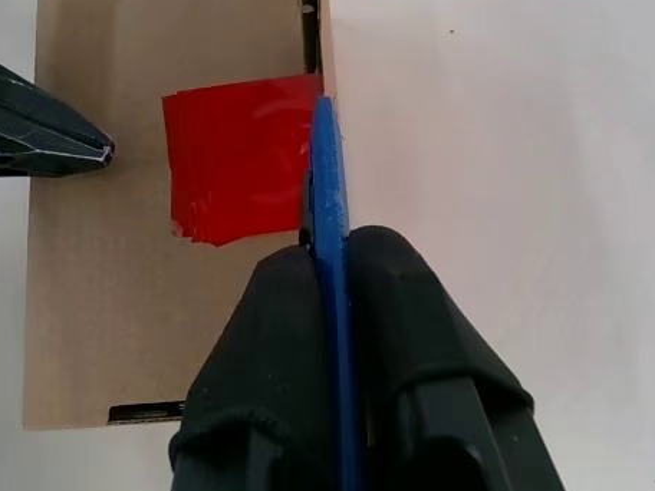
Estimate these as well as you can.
How far away from the viewer does pixel column 243, row 228 sit? Round it. 13 centimetres
What's the distance from my viewpoint to pixel column 559, row 409? Round it. 20 centimetres
Judging from the image, how far is pixel column 265, row 303 from pixel column 559, row 409? Round it. 17 centimetres
How far off is pixel column 280, row 280 from whoever took this picture? Round it. 7 centimetres
